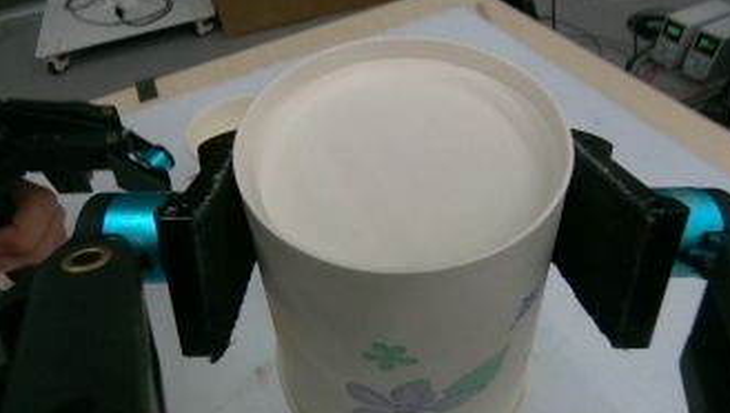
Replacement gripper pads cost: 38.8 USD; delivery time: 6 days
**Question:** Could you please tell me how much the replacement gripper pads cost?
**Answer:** The replacement gripper pads cost 38.8 USD.

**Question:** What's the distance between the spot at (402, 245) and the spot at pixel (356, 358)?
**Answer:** About 24 millimetres apart.

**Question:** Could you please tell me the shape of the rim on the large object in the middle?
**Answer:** Round, like a circle

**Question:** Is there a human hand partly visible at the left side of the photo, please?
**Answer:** Yes, there is.

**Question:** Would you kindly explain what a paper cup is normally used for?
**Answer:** A paper cup is normally used for holding drinks.

